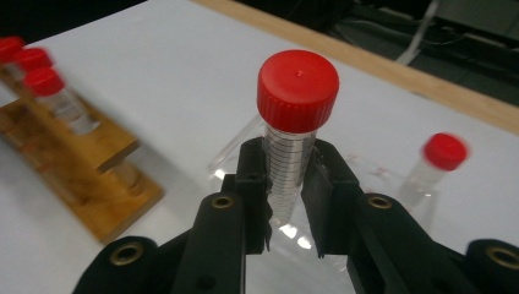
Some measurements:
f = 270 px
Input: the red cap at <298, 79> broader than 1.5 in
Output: no
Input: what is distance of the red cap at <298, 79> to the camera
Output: 2.5 in
